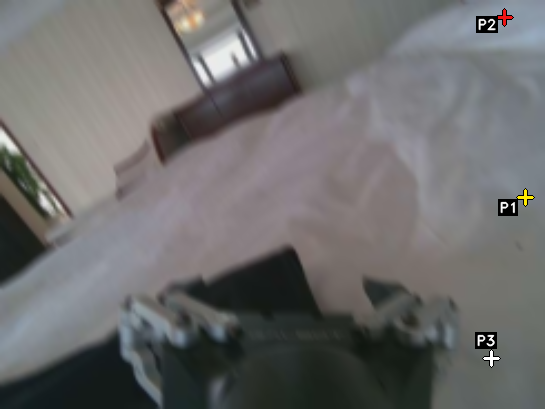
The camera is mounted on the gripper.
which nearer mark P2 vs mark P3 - mark P3
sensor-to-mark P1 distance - 0.25 m
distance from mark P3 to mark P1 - 0.14 m
